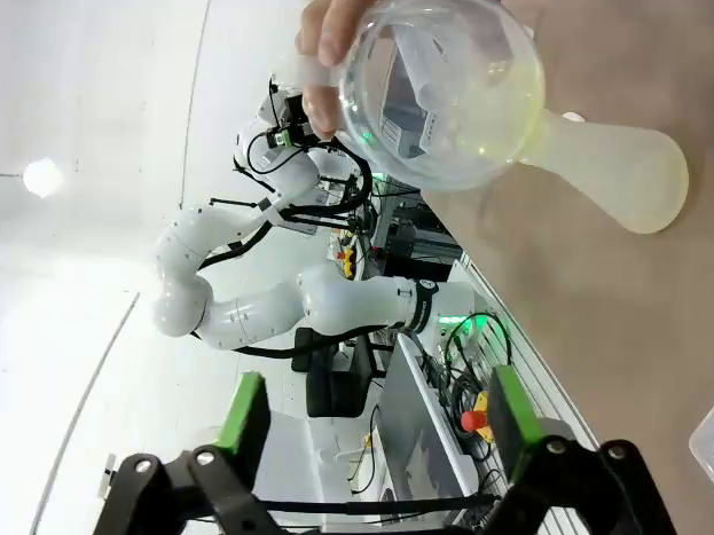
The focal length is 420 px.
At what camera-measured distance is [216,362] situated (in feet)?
8.73

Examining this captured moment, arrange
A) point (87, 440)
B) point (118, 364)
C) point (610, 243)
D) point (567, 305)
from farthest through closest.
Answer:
1. point (118, 364)
2. point (87, 440)
3. point (567, 305)
4. point (610, 243)

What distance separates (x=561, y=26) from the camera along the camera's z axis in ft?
1.61

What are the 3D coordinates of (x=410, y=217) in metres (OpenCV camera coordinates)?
(0.305, -0.286, 2.339)

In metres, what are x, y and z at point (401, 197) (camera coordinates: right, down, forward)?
(0.205, -0.322, 1.894)

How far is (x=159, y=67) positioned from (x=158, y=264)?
3220 millimetres

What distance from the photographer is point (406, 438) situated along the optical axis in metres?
1.06

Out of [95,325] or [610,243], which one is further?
[95,325]

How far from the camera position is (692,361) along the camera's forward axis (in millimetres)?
269

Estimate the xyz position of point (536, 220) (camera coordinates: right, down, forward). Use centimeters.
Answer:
(24.9, -6.5, 53.9)

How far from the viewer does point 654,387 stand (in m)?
0.31

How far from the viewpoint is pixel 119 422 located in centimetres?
202.4

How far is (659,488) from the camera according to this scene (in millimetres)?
265

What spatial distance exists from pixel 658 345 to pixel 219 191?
3.84m

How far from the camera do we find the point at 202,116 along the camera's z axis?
338.5cm

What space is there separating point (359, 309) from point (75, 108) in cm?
380.8

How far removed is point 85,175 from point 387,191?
10.559 ft

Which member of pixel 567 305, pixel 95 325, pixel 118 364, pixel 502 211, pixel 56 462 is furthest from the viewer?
pixel 95 325

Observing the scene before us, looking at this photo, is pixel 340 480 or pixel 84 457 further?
pixel 84 457

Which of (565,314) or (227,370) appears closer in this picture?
(565,314)

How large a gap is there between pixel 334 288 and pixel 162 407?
6.398 ft

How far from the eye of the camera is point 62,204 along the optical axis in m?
3.45

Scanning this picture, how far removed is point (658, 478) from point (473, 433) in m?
0.56
